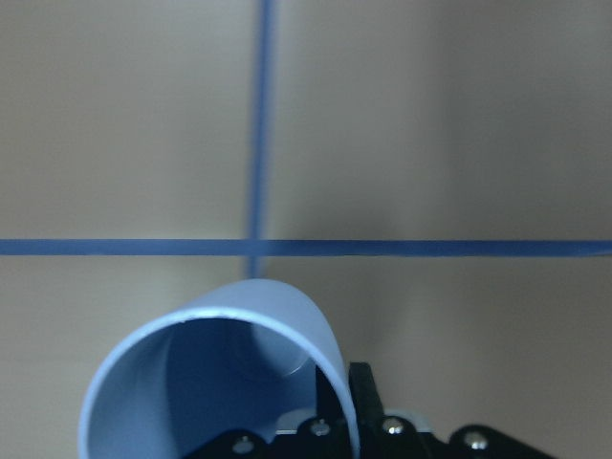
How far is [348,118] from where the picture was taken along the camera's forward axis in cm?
27.5

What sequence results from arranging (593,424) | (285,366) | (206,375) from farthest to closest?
(593,424) → (285,366) → (206,375)

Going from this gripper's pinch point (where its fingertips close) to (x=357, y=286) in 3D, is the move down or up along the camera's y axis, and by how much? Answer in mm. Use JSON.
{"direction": "up", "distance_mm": 23}

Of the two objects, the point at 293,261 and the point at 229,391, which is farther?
the point at 293,261

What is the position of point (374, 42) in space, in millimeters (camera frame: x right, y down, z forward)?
(40, -117, 277)

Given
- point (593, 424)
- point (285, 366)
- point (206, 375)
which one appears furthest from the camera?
point (593, 424)

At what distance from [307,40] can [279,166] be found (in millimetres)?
81

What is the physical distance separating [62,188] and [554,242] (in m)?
0.31

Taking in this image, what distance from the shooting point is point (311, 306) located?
20.7cm

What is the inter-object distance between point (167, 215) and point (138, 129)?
0.06 m

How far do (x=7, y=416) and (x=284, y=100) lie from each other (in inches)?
10.22

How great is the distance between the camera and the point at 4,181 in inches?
10.93

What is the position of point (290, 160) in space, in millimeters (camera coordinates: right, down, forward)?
(-12, -43, 275)

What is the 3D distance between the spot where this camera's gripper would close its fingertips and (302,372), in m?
0.07

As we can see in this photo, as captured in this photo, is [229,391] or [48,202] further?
[48,202]

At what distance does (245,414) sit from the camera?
0.20 m

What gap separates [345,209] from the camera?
27.4cm

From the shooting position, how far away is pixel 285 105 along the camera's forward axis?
0.904 ft

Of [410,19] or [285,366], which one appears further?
[410,19]

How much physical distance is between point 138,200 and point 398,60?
0.605ft

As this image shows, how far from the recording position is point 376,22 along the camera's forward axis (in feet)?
0.91

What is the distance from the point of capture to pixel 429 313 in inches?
10.72

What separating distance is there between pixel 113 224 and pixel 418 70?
0.700ft

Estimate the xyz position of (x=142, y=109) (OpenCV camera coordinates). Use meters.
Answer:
(-0.105, -0.075, 0.277)

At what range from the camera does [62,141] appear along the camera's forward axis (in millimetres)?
277

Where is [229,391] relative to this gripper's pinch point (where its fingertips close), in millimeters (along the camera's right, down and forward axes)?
(-50, 17, 45)

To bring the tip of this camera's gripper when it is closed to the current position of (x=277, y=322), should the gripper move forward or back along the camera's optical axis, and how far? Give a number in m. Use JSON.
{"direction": "back", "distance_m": 0.030}
